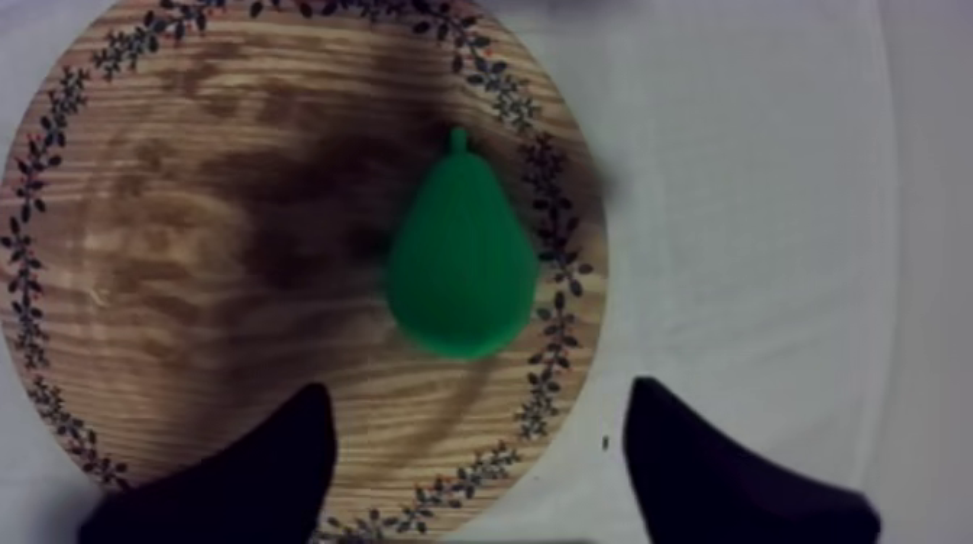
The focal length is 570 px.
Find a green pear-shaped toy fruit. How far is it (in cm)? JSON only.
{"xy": [461, 268], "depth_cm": 20.3}
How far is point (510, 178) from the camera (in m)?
0.245
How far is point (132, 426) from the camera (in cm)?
23.0
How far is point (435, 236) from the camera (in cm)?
20.6
